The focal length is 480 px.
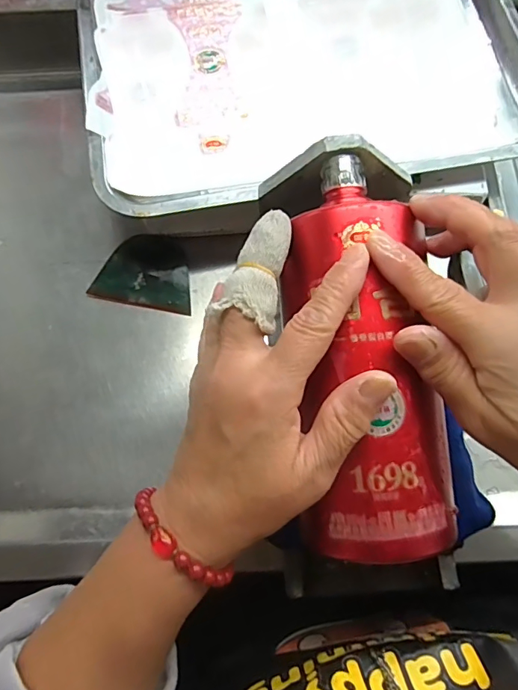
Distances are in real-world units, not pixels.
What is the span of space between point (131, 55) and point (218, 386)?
1.031 ft

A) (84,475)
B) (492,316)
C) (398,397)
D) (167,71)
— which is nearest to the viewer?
(492,316)

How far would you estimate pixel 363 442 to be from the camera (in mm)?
229

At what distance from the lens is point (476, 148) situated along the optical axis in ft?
1.208

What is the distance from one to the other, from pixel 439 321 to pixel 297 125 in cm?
23.4

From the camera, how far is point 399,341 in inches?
8.57

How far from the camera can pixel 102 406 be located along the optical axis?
0.362 metres

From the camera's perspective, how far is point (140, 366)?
369mm

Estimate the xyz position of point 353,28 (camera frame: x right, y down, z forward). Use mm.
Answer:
(81, -270, 403)

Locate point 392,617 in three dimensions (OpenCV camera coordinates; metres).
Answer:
(0.099, 0.204, 0.360)

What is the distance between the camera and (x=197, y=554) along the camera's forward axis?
0.225 meters

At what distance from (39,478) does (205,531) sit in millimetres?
185

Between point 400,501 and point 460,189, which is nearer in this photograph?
point 400,501

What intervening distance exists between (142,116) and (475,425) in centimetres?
32.2

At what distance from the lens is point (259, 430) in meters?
0.210

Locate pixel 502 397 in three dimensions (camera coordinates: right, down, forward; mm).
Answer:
(105, 23, 208)

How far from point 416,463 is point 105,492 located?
22.3 centimetres

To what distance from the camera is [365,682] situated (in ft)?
0.767

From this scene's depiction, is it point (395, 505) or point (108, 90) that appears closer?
point (395, 505)

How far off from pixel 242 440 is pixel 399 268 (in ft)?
0.350

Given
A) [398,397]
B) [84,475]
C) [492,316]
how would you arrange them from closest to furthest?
[492,316]
[398,397]
[84,475]

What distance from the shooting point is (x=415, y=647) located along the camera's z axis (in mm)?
243

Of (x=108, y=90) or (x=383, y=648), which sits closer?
(x=383, y=648)
